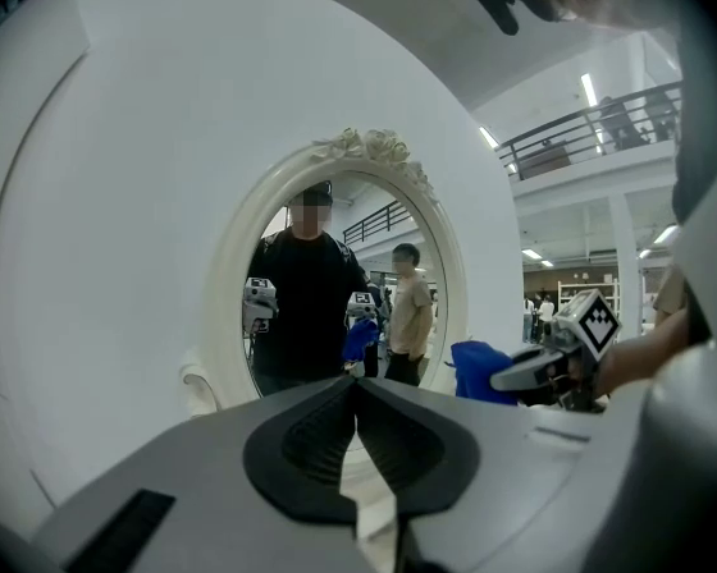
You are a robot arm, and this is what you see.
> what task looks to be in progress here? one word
Cleaning
> What's the camera depth reading for the cloth @ x=487, y=368?
approximately 9.0 inches
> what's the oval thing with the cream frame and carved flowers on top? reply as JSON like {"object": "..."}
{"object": "mirror"}
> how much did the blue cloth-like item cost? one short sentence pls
The photo doesn't show what it cost, so I can't tell.
> What distance separates the spot at x=480, y=422 from the camera?
approximately 2.2 inches
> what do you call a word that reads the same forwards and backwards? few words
A palindrome
